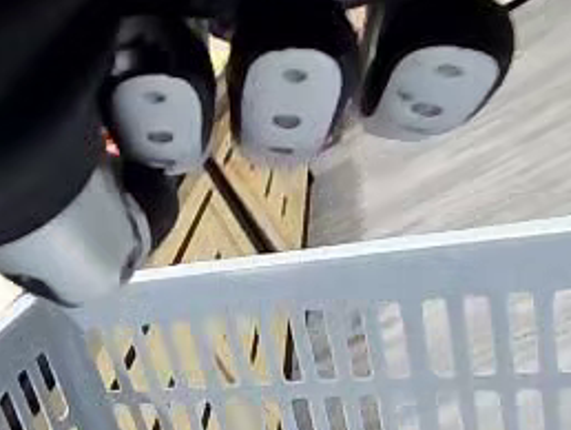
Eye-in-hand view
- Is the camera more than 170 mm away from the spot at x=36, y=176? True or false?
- False
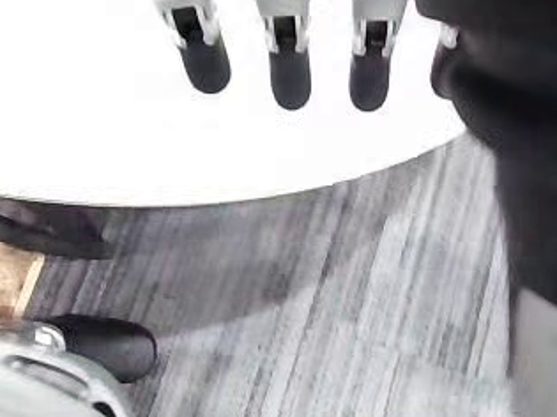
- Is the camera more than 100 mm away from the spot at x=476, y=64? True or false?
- False
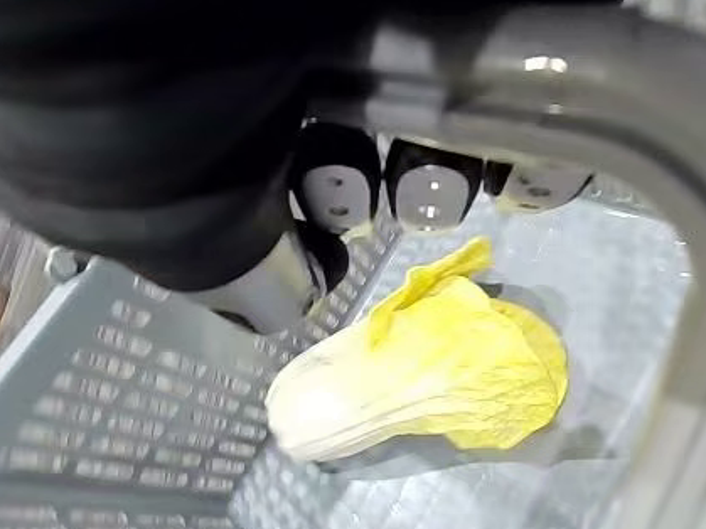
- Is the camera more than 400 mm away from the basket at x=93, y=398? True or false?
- False
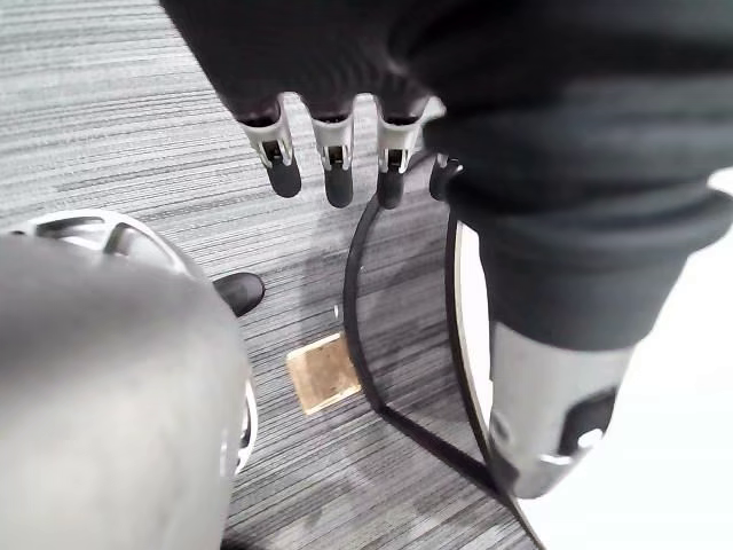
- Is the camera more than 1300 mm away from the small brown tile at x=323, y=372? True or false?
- False
